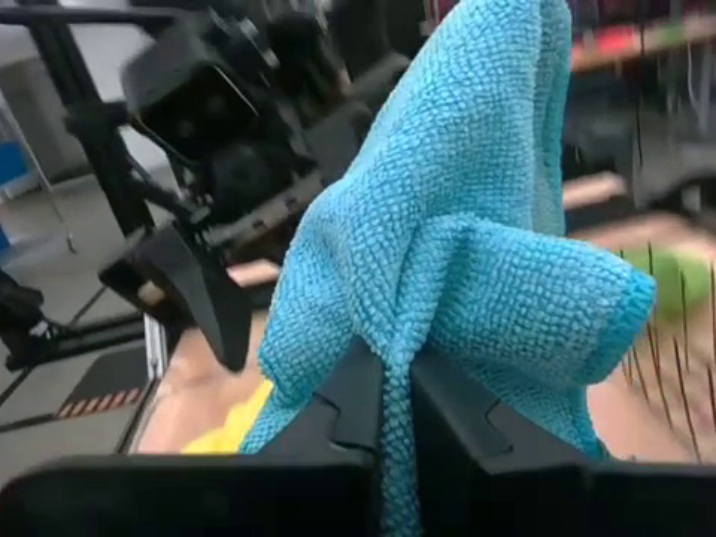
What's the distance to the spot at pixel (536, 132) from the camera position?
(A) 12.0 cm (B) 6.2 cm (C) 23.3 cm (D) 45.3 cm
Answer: (A) 12.0 cm
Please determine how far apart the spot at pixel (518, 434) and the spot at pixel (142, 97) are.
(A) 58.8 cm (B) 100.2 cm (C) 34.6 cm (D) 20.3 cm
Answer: (D) 20.3 cm
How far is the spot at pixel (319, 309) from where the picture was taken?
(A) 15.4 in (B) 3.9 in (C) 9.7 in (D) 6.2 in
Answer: (B) 3.9 in
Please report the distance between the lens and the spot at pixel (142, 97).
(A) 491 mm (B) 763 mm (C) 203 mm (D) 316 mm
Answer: (C) 203 mm
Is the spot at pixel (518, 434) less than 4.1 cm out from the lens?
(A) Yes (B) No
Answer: (B) No
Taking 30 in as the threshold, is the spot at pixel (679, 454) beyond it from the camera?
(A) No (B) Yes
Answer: (A) No
